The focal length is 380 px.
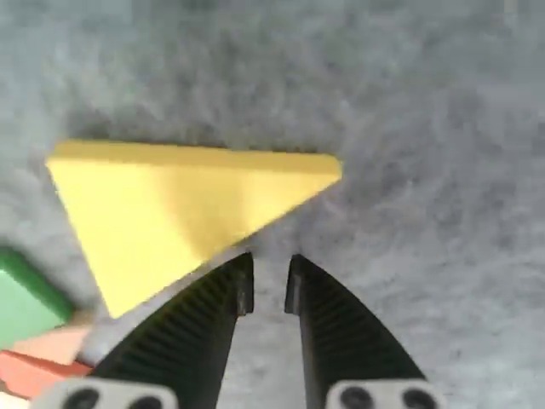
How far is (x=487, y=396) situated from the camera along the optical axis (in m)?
0.19

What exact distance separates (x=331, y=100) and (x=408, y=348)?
0.12 m

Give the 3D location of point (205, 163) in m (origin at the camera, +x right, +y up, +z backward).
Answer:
(-0.018, 0.010, -0.093)

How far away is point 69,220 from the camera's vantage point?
11.5cm

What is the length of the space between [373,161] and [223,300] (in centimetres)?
5.4

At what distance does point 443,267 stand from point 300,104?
76 millimetres

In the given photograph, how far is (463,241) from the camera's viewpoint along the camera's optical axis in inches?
4.73

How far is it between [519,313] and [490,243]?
0.04 m

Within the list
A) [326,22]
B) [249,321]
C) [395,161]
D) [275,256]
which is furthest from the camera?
[249,321]

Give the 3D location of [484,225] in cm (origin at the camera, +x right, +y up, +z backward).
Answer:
(6.1, -0.6, -11.6)

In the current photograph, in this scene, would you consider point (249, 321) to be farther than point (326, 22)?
Yes

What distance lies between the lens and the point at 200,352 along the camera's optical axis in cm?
8.7

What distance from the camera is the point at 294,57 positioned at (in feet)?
0.27

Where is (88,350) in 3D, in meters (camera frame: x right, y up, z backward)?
(-0.081, -0.062, -0.163)

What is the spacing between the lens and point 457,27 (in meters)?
0.08

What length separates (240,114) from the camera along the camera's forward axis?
0.09m

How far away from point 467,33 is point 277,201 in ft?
0.18

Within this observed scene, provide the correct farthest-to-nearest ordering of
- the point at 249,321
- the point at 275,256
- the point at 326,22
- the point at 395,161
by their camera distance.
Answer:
the point at 249,321 → the point at 275,256 → the point at 395,161 → the point at 326,22

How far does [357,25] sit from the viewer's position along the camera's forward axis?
7.9cm

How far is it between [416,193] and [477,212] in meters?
0.02

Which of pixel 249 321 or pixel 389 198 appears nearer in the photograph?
pixel 389 198

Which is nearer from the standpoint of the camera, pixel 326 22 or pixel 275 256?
pixel 326 22

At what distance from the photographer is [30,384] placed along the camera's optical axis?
0.17 meters
